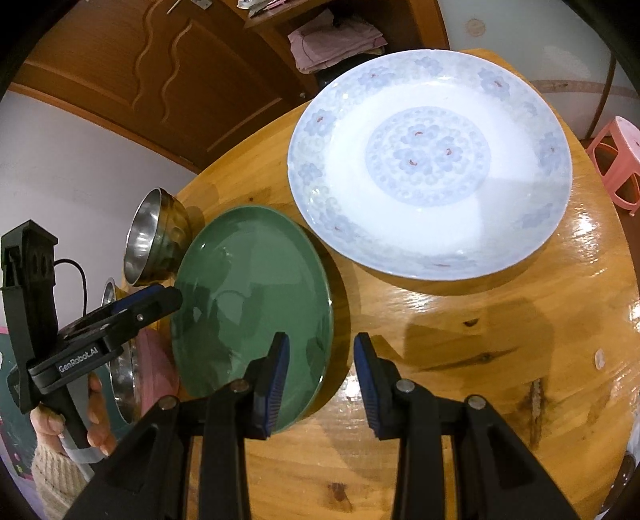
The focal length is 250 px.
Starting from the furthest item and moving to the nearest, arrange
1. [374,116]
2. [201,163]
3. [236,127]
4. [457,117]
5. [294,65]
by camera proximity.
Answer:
[201,163] > [236,127] > [294,65] > [374,116] > [457,117]

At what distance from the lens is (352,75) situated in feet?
0.470

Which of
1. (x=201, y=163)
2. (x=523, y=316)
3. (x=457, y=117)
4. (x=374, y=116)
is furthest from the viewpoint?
(x=201, y=163)

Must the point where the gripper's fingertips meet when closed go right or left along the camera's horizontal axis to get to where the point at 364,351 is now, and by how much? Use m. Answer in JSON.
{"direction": "right", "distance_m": 0.018}

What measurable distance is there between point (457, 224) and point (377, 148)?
0.076m

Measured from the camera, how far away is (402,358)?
0.127 meters

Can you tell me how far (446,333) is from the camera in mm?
118

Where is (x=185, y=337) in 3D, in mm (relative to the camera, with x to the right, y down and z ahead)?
(-129, 58, 203)

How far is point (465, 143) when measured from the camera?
0.120 meters

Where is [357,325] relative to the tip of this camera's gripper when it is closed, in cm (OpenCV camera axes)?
(2.1, -0.7, 1.5)

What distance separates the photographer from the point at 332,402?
14.2cm

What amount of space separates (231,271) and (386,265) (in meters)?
0.135

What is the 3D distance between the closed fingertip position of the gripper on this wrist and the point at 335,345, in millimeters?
22

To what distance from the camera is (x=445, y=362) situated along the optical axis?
0.115 meters

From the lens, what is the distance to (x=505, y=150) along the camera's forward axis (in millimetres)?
103

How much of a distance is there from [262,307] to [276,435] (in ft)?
0.335

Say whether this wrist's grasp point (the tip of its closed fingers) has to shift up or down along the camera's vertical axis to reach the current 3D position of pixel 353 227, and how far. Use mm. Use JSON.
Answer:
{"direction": "up", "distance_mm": 64}

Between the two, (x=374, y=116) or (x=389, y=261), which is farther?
(x=374, y=116)

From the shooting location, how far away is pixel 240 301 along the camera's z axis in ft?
0.610

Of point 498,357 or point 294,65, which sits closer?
point 498,357

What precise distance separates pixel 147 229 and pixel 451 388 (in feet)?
1.080

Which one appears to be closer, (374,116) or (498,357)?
(498,357)

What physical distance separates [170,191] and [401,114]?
53.68 inches

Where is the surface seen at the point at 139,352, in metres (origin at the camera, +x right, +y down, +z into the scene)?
(-0.164, 0.069, 0.169)

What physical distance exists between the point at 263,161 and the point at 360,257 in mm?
157

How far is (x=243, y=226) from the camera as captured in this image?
19.0cm

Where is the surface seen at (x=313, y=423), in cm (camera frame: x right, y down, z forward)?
(-0.5, 10.1, 14.6)
